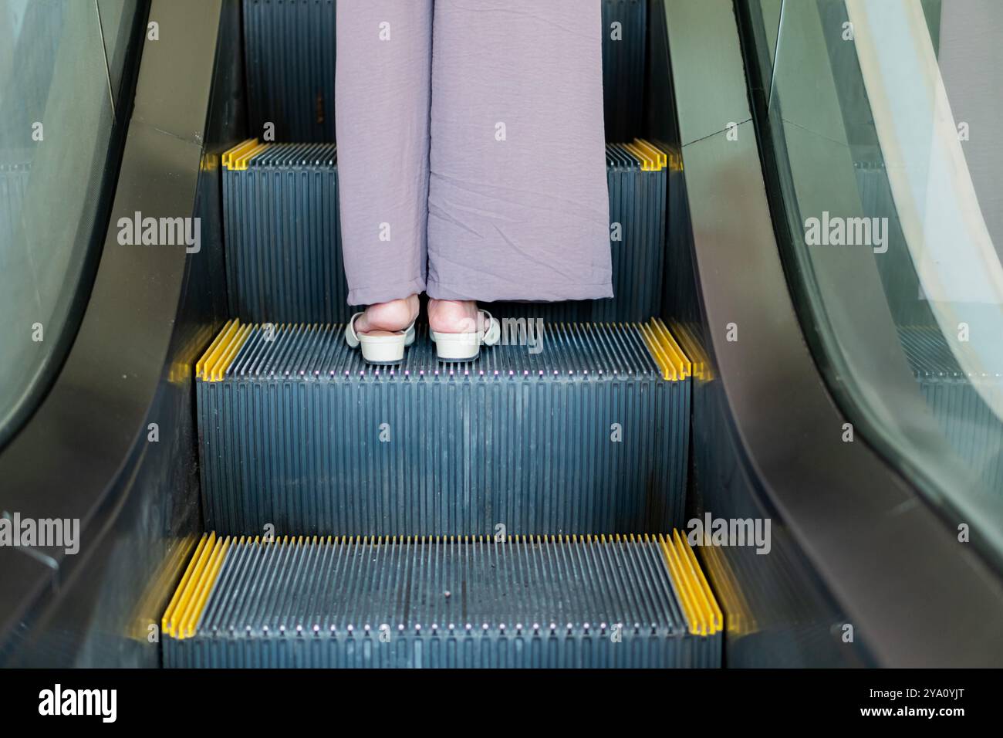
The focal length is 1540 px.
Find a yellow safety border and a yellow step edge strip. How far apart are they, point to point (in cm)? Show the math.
Yellow safety border: at (691, 587), depth ~ 172.6 cm
Yellow step edge strip: at (186, 585), depth ~ 172.5 cm
Gap across the image ~ 56.8 cm
Depth gap = 172.6 - 172.5 = 0.1 cm
Total distance = sqrt(gap across the image**2 + depth gap**2) = sqrt(56.8**2 + 0.1**2) = 56.8 cm
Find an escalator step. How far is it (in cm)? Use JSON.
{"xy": [442, 604], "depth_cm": 170.0}
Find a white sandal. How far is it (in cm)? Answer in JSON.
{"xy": [380, 343], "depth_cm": 187.1}
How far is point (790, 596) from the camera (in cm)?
152.2
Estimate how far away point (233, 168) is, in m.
1.991
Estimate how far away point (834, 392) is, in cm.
160.1
